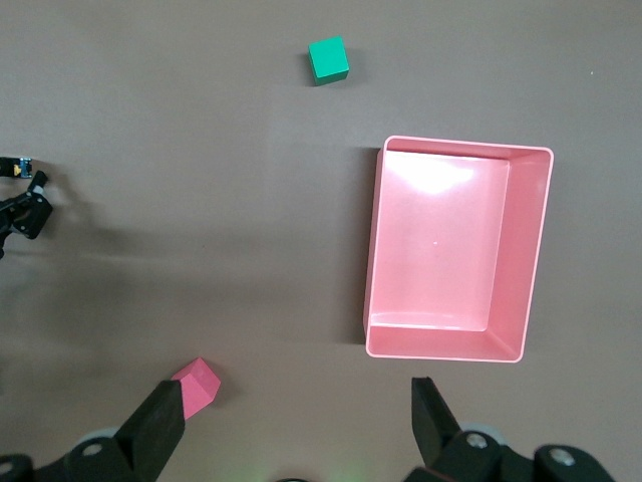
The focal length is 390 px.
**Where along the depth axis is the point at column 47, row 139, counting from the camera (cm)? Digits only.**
60.8

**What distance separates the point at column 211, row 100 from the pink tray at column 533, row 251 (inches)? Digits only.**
21.5

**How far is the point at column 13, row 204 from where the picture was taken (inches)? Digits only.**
21.5

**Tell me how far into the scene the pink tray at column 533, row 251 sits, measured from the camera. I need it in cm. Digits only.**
58.4

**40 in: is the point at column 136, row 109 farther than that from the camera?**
No.

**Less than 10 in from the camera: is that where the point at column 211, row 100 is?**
No.

